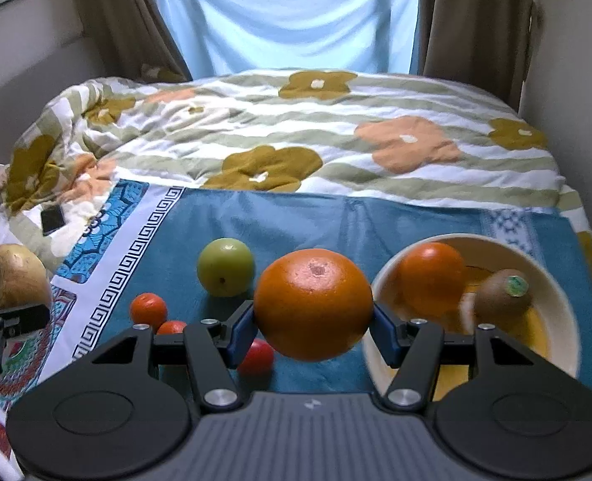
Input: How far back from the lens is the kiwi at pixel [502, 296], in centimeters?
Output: 21.4 centimeters
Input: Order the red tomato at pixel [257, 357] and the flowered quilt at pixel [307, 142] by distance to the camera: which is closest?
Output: the red tomato
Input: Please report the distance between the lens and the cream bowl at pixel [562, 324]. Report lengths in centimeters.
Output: 19.7 centimeters
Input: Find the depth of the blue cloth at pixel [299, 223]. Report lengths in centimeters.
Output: 34.7 centimeters
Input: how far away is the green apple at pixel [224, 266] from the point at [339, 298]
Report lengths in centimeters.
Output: 16.5 centimeters
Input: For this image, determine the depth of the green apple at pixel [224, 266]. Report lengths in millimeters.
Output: 264 millimeters
